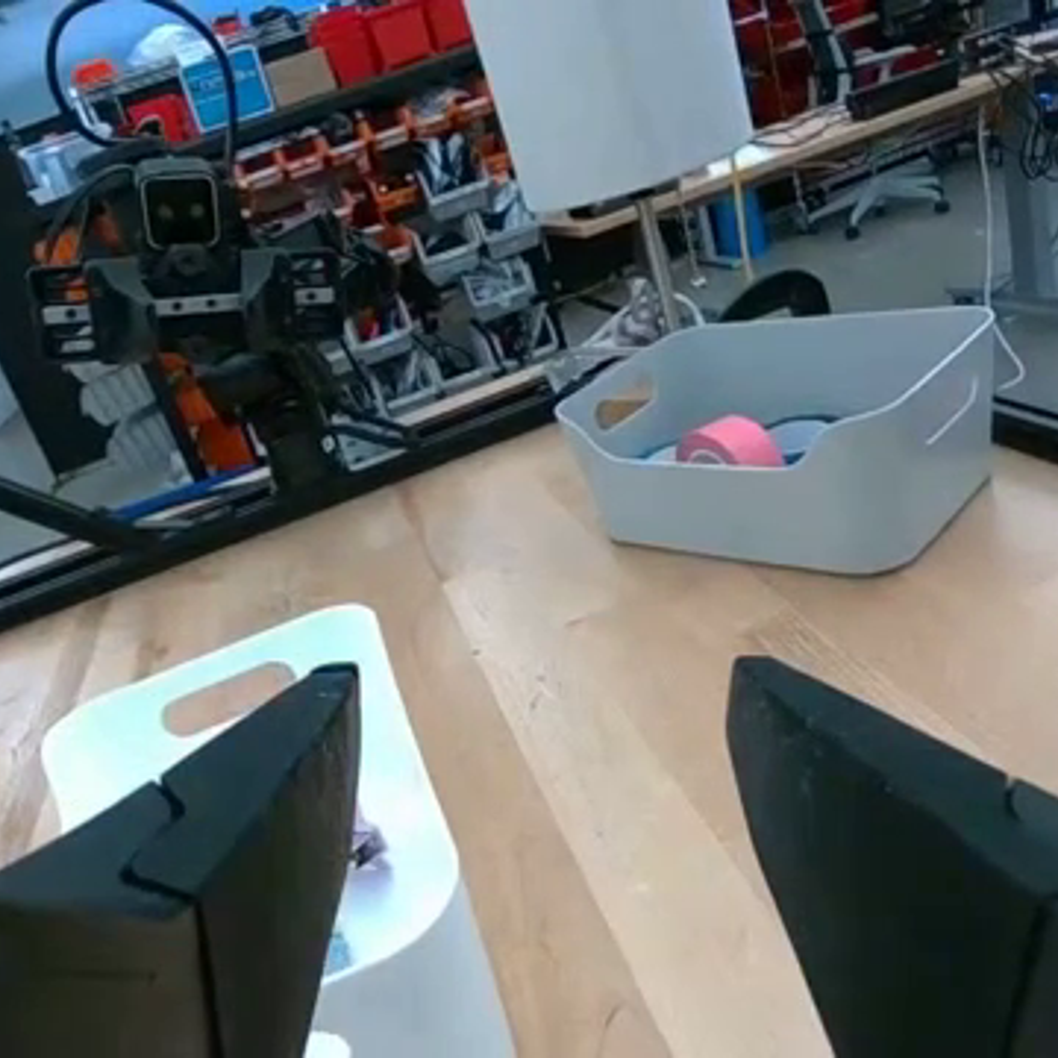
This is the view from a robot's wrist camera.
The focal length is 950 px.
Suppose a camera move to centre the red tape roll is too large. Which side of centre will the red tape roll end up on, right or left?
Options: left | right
left

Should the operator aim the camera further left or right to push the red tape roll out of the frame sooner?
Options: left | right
left

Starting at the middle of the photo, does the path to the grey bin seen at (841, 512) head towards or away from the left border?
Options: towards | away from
away from

